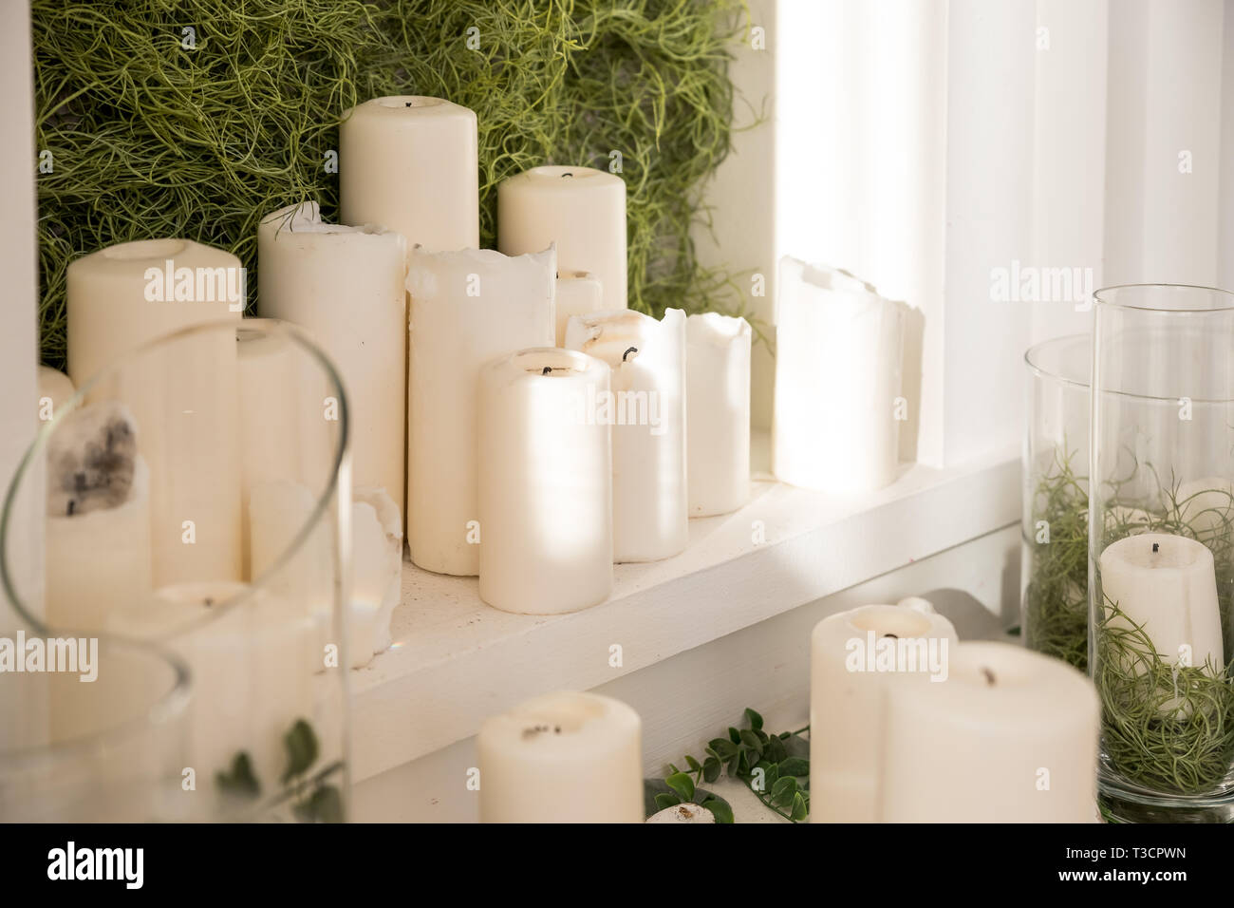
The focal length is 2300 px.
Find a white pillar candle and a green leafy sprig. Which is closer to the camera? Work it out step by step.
White pillar candle: at (171, 388), depth ≈ 98.6 cm
Green leafy sprig: at (751, 767), depth ≈ 129.6 cm
Depths: 98.6 < 129.6
Closer: white pillar candle
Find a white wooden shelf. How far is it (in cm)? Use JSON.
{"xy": [658, 602], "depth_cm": 126.1}
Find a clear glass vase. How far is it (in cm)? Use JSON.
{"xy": [1057, 500], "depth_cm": 133.0}
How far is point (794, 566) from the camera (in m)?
1.334
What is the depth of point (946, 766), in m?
0.946
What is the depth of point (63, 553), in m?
1.007
